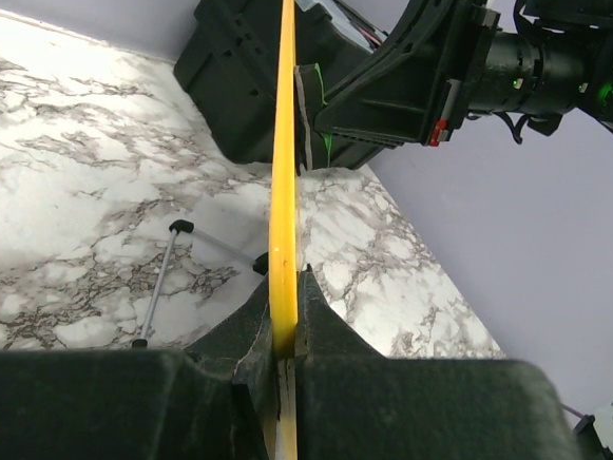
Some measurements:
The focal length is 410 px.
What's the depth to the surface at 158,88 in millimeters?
Around 525 millimeters.

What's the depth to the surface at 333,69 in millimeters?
Around 475 millimeters.

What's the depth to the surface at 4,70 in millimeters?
Around 369 millimeters.

